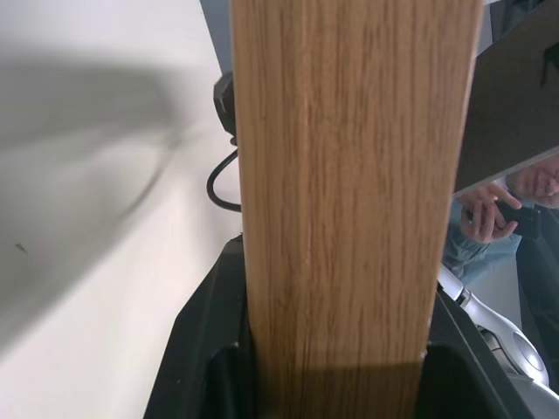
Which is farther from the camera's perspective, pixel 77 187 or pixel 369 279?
pixel 77 187

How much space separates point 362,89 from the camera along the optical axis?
52mm

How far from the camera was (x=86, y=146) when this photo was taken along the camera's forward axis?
22.3 cm

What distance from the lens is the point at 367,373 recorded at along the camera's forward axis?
2.37 inches

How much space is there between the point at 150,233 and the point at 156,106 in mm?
129

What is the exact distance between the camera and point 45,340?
165 mm

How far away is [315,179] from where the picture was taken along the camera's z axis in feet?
0.18

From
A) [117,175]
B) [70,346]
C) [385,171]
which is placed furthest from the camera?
[117,175]

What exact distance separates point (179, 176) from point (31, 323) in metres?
0.20

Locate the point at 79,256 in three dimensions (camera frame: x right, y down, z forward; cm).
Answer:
(-11.5, 2.6, 19.6)

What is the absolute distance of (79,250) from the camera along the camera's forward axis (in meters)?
0.20

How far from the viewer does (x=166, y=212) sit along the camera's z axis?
29.8 cm

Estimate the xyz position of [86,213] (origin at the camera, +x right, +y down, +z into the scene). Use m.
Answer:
(-0.118, 0.001, 0.209)

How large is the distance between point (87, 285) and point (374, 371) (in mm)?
188

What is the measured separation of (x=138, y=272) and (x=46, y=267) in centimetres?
7.4

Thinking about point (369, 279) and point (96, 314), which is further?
point (96, 314)

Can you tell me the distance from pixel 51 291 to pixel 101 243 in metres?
0.05

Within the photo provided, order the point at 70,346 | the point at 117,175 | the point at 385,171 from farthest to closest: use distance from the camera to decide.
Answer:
the point at 117,175 > the point at 70,346 > the point at 385,171

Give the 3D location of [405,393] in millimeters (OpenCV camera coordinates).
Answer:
(23, 33, 61)

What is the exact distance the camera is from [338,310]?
0.190 ft

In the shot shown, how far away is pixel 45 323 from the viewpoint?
16.7 centimetres

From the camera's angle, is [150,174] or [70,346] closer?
[70,346]
